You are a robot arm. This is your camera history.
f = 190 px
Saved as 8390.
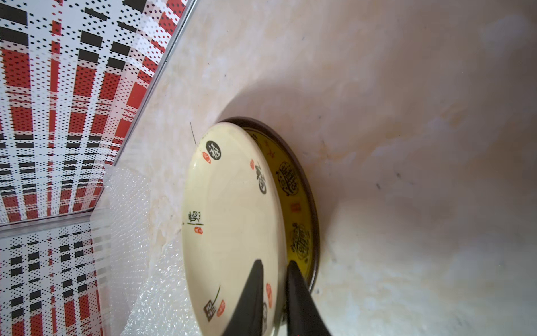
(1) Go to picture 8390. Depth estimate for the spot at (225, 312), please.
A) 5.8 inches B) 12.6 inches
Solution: A
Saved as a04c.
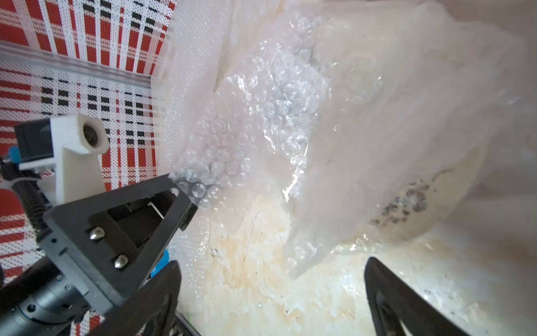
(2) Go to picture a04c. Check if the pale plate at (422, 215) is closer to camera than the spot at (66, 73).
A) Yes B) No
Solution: A
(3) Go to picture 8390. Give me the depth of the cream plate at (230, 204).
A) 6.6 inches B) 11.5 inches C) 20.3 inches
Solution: A
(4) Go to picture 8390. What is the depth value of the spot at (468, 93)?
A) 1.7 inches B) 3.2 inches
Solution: B
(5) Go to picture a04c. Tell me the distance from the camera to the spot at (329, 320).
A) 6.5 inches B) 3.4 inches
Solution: A
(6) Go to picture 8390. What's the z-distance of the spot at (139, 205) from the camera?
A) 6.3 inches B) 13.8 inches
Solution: B
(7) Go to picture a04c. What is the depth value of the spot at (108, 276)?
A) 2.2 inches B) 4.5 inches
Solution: B
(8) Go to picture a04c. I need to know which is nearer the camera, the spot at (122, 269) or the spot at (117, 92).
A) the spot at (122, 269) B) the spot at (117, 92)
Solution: A
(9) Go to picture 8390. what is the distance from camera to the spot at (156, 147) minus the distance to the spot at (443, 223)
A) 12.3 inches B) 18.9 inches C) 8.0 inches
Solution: C
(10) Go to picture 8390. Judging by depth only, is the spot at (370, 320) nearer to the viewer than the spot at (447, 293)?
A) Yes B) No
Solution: B
